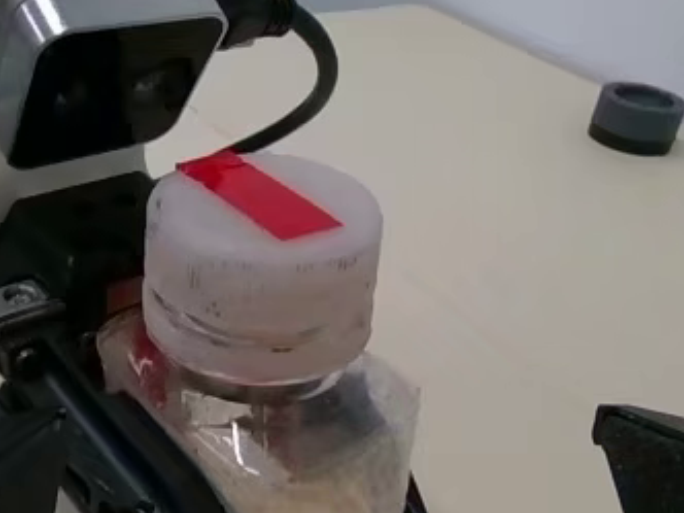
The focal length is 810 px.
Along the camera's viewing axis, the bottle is 139 millimeters out.
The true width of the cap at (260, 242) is 40 millimeters.
